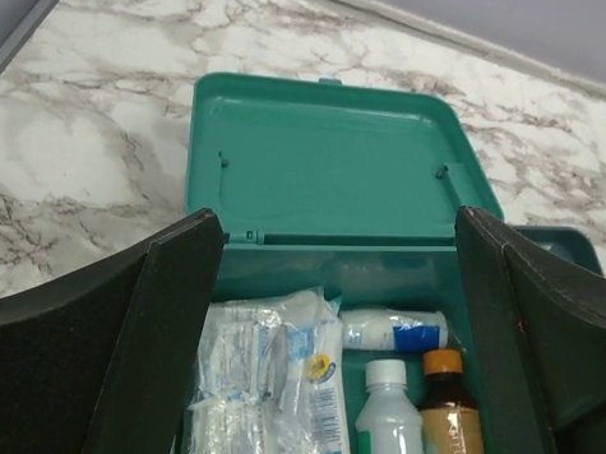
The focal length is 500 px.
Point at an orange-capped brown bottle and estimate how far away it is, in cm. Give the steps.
Pixel: (449, 410)
Edges: (418, 407), (474, 400)
Span in the image = sqrt((474 - 418)^2 + (407 - 400)^2) = 56 px
Real span ≈ 3.9 cm
Depth = focal length * real span / span in the image = 500 * 3.9 / 56 = 34.8 cm
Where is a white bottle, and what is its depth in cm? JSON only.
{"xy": [389, 422], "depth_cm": 32.6}
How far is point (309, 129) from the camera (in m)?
0.398
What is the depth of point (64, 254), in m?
0.362
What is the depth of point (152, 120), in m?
0.443
